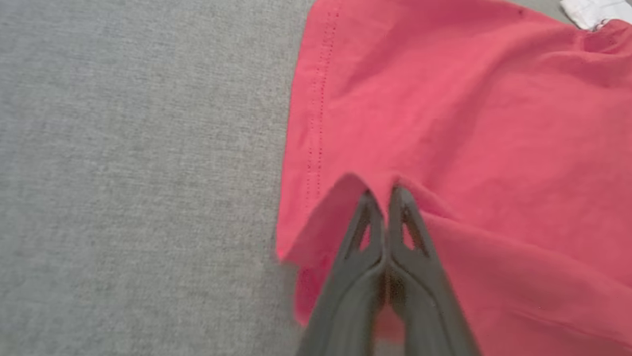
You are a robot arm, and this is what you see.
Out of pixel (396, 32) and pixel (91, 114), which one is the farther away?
pixel (396, 32)
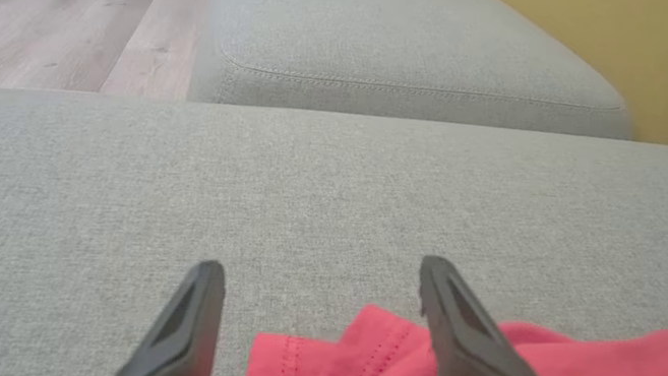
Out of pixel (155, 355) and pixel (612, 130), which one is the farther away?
pixel (612, 130)
